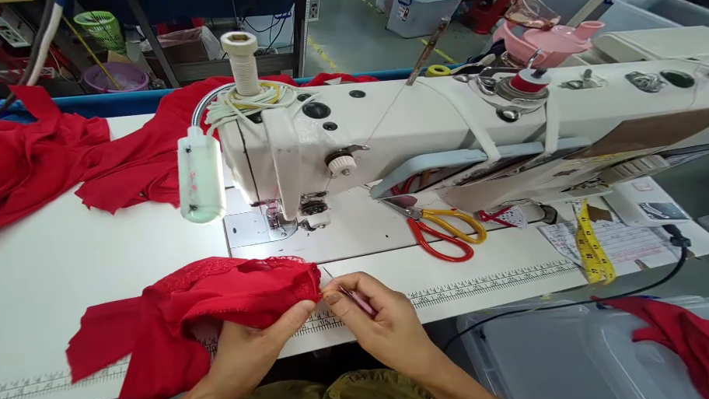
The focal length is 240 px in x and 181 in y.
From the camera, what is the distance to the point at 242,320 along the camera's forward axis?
0.180m

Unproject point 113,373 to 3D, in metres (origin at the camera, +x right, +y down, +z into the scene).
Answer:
(-0.239, 0.233, 0.174)

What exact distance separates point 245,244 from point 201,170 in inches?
7.53

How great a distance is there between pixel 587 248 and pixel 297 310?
411 mm

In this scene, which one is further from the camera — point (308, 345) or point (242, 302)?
point (308, 345)

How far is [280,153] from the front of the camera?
0.104m

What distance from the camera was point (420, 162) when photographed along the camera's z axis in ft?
0.577

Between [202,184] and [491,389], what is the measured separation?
3.233 ft

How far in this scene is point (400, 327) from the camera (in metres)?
0.204

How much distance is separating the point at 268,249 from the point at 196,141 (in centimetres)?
20.4

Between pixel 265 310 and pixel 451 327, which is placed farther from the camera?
pixel 451 327

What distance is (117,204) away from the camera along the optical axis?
265 millimetres

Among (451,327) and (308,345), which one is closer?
(308,345)

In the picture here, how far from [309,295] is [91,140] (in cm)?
47.0

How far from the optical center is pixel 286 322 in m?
0.191

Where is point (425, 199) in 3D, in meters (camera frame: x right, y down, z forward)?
(0.105, 0.003, 0.424)

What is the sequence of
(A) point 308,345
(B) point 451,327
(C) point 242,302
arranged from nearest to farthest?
(C) point 242,302 → (A) point 308,345 → (B) point 451,327

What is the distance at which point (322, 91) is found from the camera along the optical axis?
0.169m

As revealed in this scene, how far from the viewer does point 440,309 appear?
1.040 ft

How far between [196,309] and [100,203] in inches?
9.75

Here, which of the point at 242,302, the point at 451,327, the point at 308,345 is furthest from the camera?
the point at 451,327

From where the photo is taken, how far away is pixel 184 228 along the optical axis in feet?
0.931

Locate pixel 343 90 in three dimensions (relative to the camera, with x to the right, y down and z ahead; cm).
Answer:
(-1.0, -9.5, 17.6)
